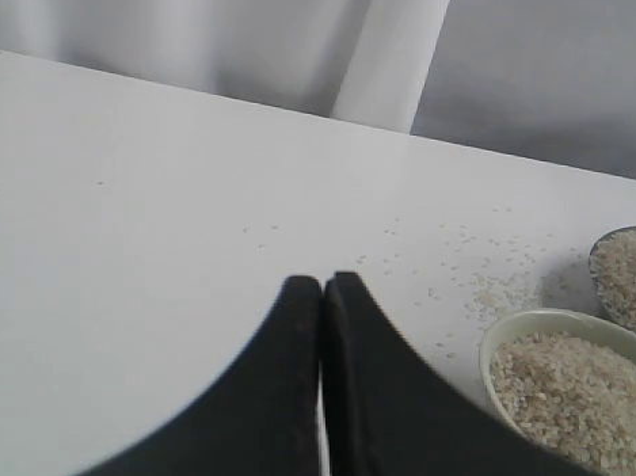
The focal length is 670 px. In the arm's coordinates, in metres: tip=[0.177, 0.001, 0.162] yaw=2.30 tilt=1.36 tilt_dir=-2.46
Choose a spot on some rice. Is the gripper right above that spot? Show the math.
Rice: pixel (577, 396)
Where the gripper would land: below the image
Error right in the image ≈ 0.170 m
Error up in the image ≈ 0.144 m
Image right, in the arm's axes = (cos(yaw), sin(yaw)) = (cos(2.30), sin(2.30)) = (-0.666, 0.746)
Image up, in the arm's axes = (-sin(yaw), cos(yaw)) = (-0.746, -0.666)
Move = error right × image right + error up × image up = 0.170 × (-0.666, 0.746) + 0.144 × (-0.746, -0.666) = (-0.221, 0.031) m
Target = tip + move = (0.177, 0.001) + (-0.221, 0.031) = (-0.044, 0.032) m
Distance to move = √((-0.221)² + 0.031²) = 0.223 m
Lined up (within 0.02 m)? 0.223 ≥ 0.02, so no
